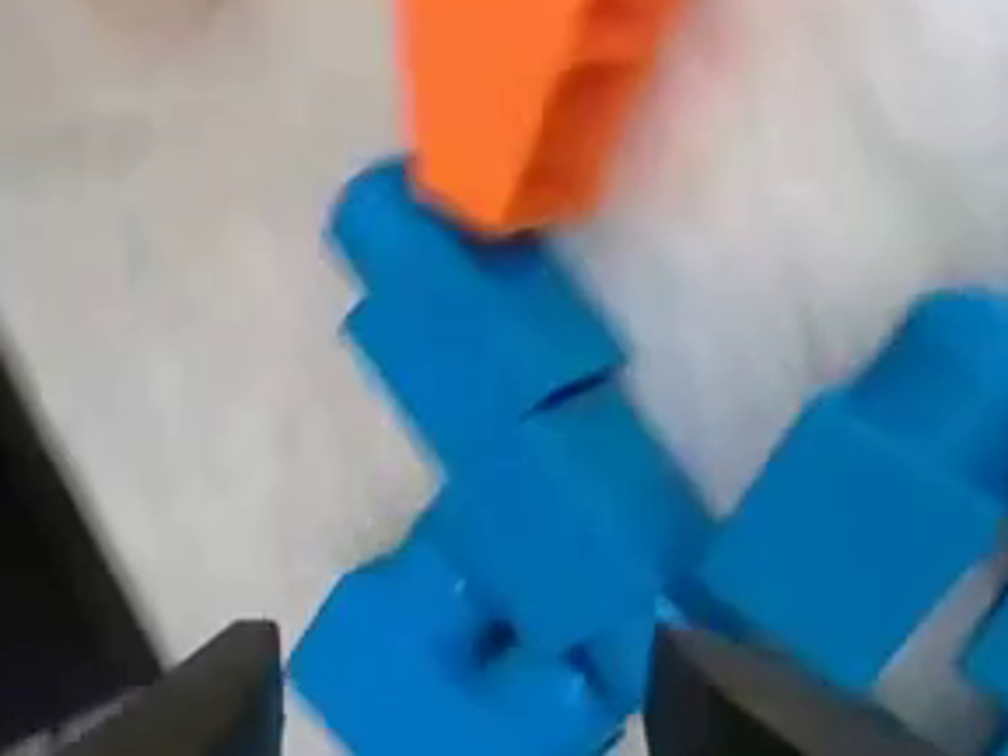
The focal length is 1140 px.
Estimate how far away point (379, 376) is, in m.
0.218
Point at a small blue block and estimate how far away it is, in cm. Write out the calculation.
Pixel: (565, 512)
Opposite edges: (482, 590), (666, 452)
Size in pixels = sqrt((666 - 482)^2 + (590 - 452)^2) = 230 px
True size: about 4.4 cm
Distance = focal length * true size / size in pixels = 1140 * 4.4 / 230 = 21.8 cm
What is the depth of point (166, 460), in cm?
32.5
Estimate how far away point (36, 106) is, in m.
0.319
